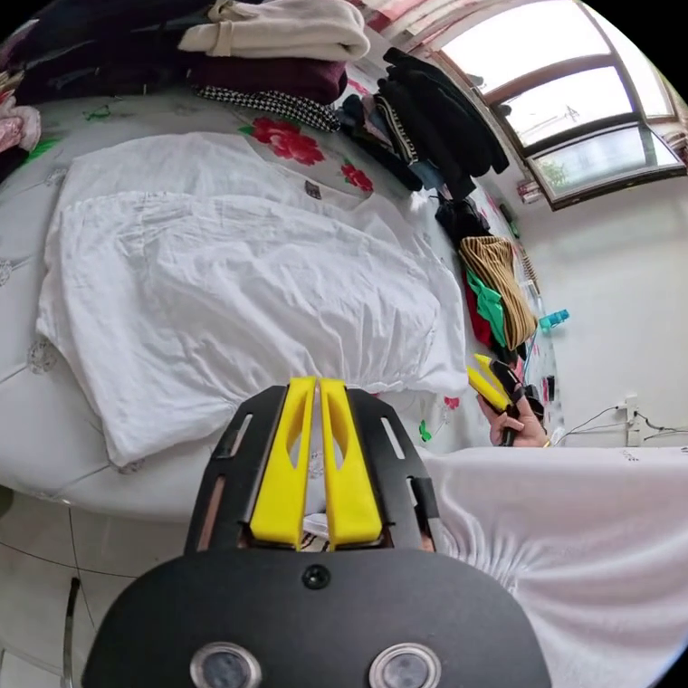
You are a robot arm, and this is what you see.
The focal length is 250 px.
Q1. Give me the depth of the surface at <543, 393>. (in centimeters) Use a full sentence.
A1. From where the picture was taken, the surface at <543, 393> is about 115.9 cm away.

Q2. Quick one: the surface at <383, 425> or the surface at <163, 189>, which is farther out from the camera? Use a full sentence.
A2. Of the pair the surface at <163, 189> and the surface at <383, 425>, the one farther out is the surface at <163, 189>.

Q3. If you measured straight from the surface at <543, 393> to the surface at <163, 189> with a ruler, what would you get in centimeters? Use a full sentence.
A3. The Euclidean distance from the surface at <543, 393> to the surface at <163, 189> measures 167.6 cm.

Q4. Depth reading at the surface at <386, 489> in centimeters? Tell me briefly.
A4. The surface at <386, 489> sits 6.7 cm from the camera.

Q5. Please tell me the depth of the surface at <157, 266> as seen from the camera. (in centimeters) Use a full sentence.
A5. The camera sees the surface at <157, 266> at a depth of 19.0 cm.

